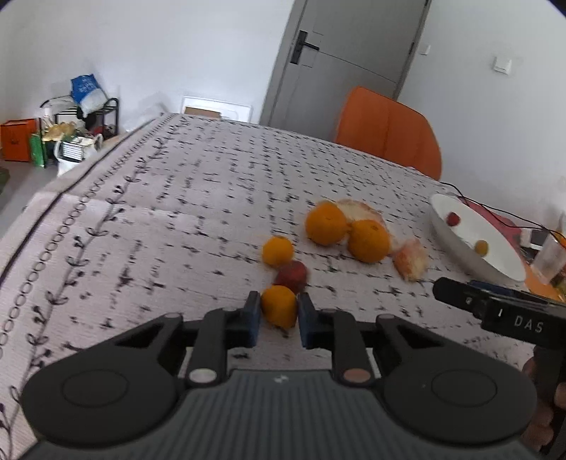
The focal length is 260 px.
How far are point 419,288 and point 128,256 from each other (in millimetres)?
260

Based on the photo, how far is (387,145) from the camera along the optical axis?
839 mm

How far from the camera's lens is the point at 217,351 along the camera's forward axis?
71mm

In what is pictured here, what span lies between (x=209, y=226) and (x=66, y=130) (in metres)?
1.848

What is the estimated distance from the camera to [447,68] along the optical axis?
105.5 cm

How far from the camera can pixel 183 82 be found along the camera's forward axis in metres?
1.393

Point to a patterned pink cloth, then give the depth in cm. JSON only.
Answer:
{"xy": [159, 212], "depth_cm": 21.5}

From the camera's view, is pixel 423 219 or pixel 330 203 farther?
pixel 423 219

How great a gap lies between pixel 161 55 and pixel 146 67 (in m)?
0.133

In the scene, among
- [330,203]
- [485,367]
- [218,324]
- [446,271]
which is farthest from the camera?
[446,271]

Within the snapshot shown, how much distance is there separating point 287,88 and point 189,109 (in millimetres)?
642

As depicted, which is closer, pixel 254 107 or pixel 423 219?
pixel 423 219

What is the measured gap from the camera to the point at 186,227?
0.211 m

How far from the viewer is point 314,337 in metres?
0.097

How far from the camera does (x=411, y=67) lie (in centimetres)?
137.6

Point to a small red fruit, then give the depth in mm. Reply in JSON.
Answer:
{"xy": [292, 275], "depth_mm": 178}

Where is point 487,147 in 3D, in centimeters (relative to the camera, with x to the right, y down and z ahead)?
(92.5, -40.2, 85.8)

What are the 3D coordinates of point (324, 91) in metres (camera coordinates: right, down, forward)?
(0.281, -0.953, 1.521)

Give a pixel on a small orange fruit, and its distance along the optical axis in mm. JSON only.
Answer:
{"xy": [279, 310], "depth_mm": 138}

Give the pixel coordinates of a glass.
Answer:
(550, 260)

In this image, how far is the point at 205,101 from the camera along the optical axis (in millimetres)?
1478
